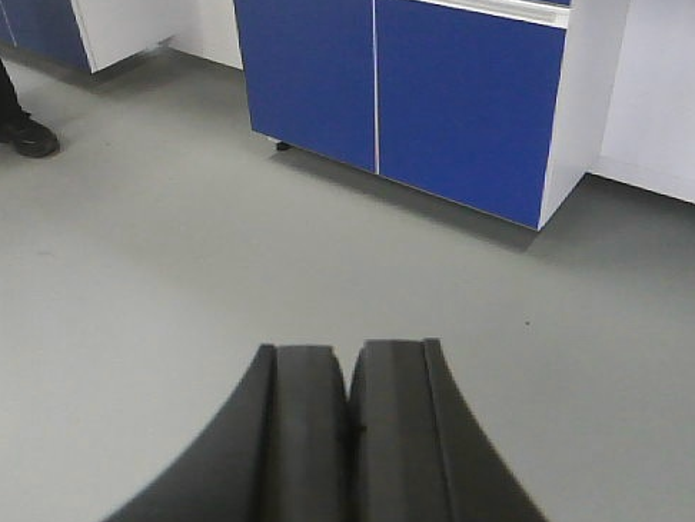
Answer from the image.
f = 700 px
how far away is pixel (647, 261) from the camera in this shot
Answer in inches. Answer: 58.4 inches
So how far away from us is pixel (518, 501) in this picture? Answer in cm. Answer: 8.1 centimetres
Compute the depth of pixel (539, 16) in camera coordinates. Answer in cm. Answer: 117.3 centimetres
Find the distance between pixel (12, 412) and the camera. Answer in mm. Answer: 1240 millimetres
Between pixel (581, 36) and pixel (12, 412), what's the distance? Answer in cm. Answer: 118.5 centimetres
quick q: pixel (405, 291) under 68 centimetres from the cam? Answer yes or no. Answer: no
